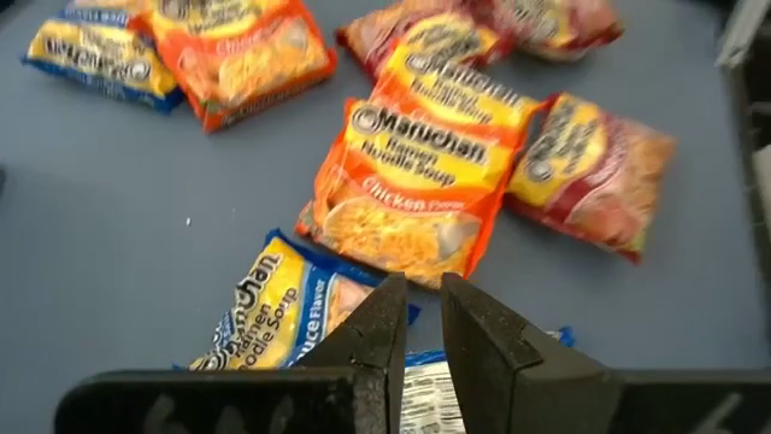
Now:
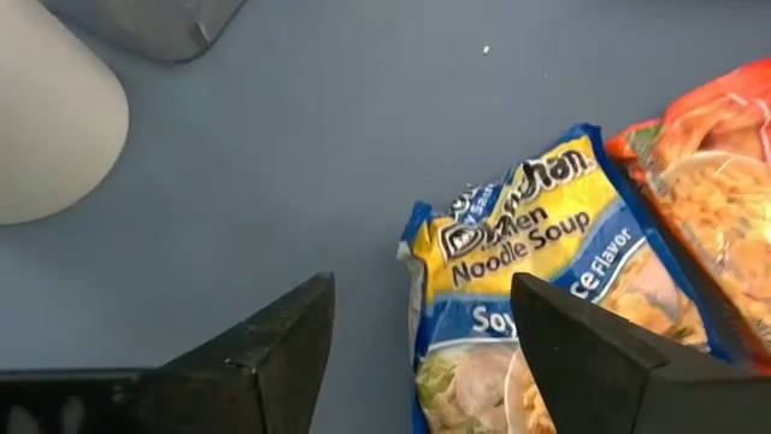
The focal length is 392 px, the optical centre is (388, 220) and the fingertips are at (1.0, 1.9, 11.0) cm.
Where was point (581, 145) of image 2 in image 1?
[271, 247]
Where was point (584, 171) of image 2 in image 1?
[277, 264]
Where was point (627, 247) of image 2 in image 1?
[325, 289]
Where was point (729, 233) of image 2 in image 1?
[373, 242]
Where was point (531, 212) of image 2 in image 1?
[261, 310]
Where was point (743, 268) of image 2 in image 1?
[391, 254]
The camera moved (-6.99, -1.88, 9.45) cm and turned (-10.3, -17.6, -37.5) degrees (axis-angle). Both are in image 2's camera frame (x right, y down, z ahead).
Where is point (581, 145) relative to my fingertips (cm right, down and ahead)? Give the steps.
Same point in image 1: (271, 247)
Lens distortion: small
With the camera's turn undone = (271, 247) rotated by (10.3, 17.6, 37.5) degrees = (416, 144)
Parallax in x = 416 - 581 = -165 px
Pixels from centre = 416 - 388 = 28 px
Depth = (focal length · move right - pixels from centre · move ahead) / parallax = (392 · (-6.99) - 28 · 9.45) / (-165) = (-2740.08 - 264.6) / (-165) = -3004.68 / (-165) = 18.2 cm
Right of the camera = (x - centre x) · depth / focal length = (581 - 388) · 18.2 / 392 = 9.0 cm
Down from the camera = (y - centre y) · depth / focal length = (145 - 220) · 18.2 / 392 = -3.5 cm
Offset = (right, down, depth) - fingertips = (9.0, -3.5, 18.2) - (1.0, 1.9, 11.0) = (8.0, -5.4, 7.2) cm
If I closed now, would that point be between the fingertips? no
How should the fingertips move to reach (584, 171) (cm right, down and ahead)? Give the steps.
Same point in image 1: (277, 264)
Lens distortion: small
With the camera's turn undone = (277, 264) rotated by (10.3, 17.6, 37.5) degrees = (411, 161)
Parallax in x = 411 - 584 = -173 px
Pixels from centre = 411 - 388 = 23 px
Depth = (focal length · move right - pixels from centre · move ahead) / parallax = (392 · (-6.99) - 23 · 9.45) / (-173) = (-2740.08 - 217.35) / (-173) = -2957.43 / (-173) = 17.1 cm
Right of the camera = (x - centre x) · depth / focal length = (584 - 388) · 17.1 / 392 = 8.6 cm
Down from the camera = (y - centre y) · depth / focal length = (171 - 220) · 17.1 / 392 = -2.1 cm
Offset = (right, down, depth) - fingertips = (8.6, -2.1, 17.1) - (1.0, 1.9, 11.0) = (7.6, -4.0, 6.1) cm
If I closed now, would that point be between the fingertips? no
